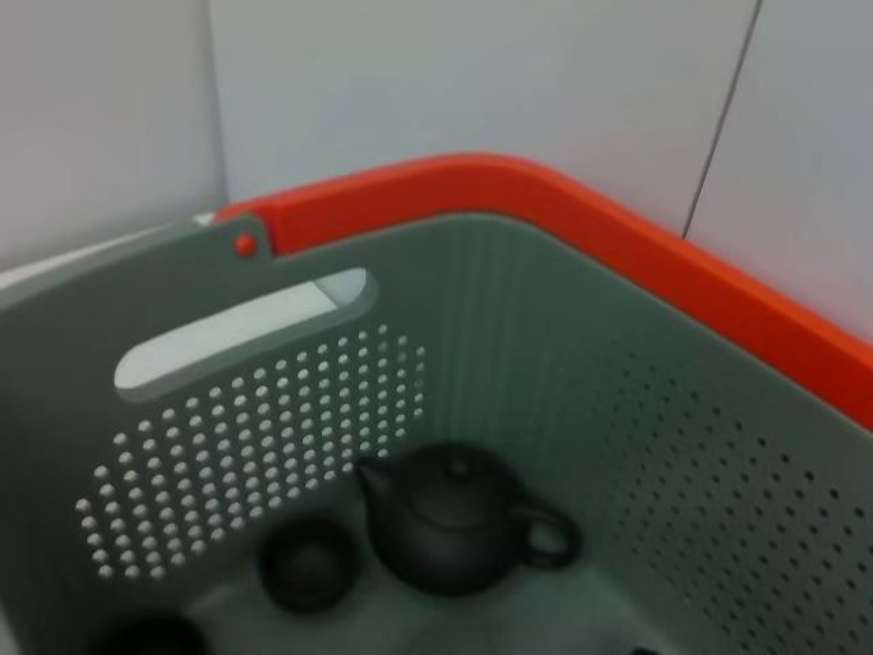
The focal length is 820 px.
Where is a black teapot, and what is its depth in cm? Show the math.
Pixel: (453, 519)
Endpoints: (370, 535), (540, 501)
Apparent size = √((540 - 370)² + (535 - 501)²) = 173 px
Actual size ≈ 8.9 cm
Distance = focal length · actual size / apparent size = 820 · 8.9 / 173 = 42.2 cm
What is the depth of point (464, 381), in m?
0.424
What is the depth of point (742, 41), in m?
0.285
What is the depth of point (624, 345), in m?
0.347
